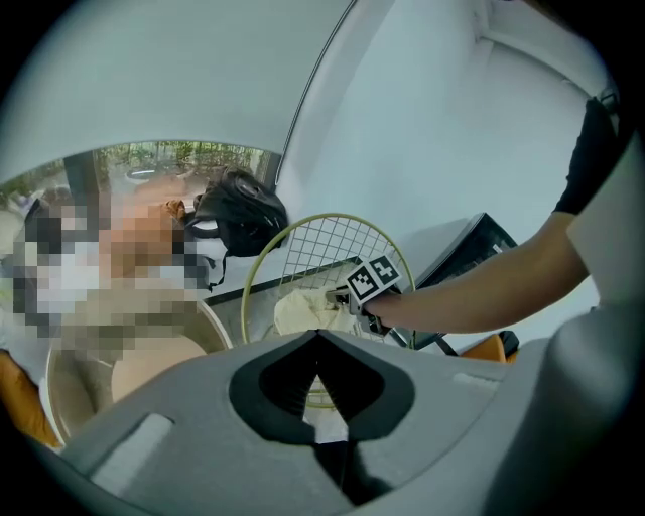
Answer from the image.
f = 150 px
Q1. Looking at this photo, would you say the surface at (356, 225) is nearer to the camera than the cloth seen at (299, 313)? (Y/N)
A1. N

Q2. What's the straight distance from the surface at (306, 195) over to the cloth seen at (299, 313) (centimeters)?
A2. 46.9

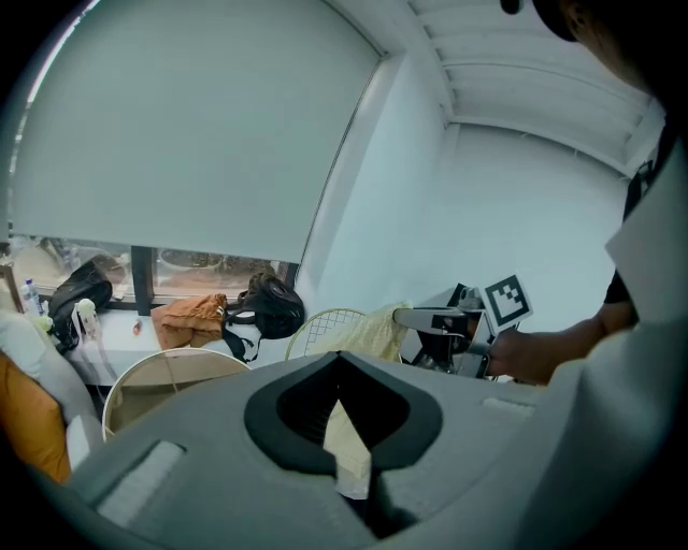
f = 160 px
Q3. Looking at this photo, would you say the surface at (343, 192) is nearer to the camera than the surface at (446, 252)? (Y/N)
A3. Y

Q4. What's the straight distance from the surface at (425, 264) over to the surface at (343, 192) (centimeters)?
A4. 109.3

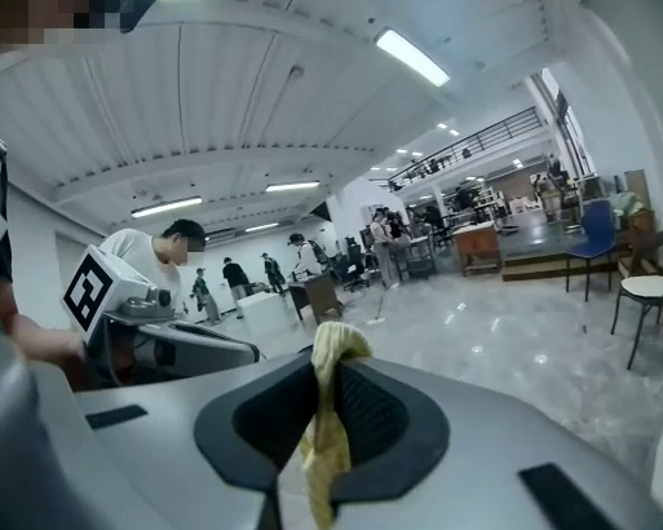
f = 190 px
Q5. Looking at this photo, would you say the cloth seen at (323, 433) is nearer to the camera than the surface at (185, 274)? (Y/N)
A5. Y

Q6. What's the straight distance from the surface at (415, 277) over to the cloth seen at (323, 433) (centimeters)?
A6. 397.0

